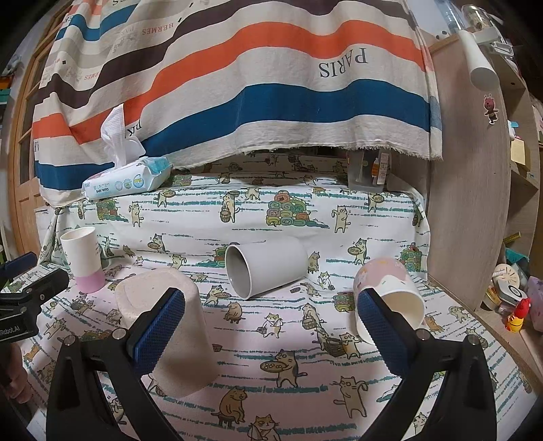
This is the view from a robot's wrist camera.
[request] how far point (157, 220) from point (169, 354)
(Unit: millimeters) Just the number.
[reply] 291
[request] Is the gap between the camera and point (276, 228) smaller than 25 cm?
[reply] no
